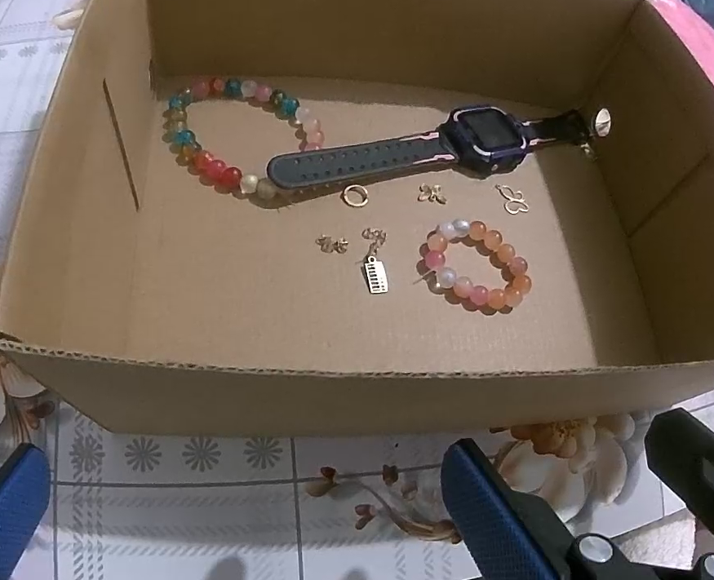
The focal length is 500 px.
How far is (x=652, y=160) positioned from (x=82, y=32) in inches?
11.79

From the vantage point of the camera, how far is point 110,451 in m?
0.179

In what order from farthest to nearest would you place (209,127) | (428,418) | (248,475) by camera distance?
(209,127), (248,475), (428,418)

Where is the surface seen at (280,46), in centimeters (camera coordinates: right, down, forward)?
(-3.8, -14.0, 26.2)

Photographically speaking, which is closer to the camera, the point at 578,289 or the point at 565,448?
the point at 565,448

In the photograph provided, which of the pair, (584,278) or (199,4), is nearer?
(199,4)

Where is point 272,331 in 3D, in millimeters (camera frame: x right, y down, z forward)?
(-37, 18, 217)

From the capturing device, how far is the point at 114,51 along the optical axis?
161mm

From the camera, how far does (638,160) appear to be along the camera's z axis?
0.275 meters

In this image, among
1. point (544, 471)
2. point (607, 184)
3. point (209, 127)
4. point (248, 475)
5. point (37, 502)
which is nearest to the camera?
point (37, 502)

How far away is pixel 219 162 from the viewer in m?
0.239

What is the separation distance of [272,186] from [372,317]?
3.13 inches

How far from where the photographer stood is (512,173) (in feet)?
0.953

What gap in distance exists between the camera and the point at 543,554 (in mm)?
72

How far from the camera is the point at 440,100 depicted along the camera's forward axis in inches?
11.94

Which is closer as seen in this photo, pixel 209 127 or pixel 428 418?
pixel 428 418

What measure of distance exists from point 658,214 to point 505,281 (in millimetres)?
115

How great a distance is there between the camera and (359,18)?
25.3 cm

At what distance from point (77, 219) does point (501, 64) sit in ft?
0.883

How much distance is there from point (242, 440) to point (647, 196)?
26.9 centimetres

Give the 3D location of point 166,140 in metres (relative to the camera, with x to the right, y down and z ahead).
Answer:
(-0.100, -0.082, 0.249)

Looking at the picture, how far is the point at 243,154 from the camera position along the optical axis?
10.00 inches

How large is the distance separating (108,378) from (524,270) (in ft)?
0.691
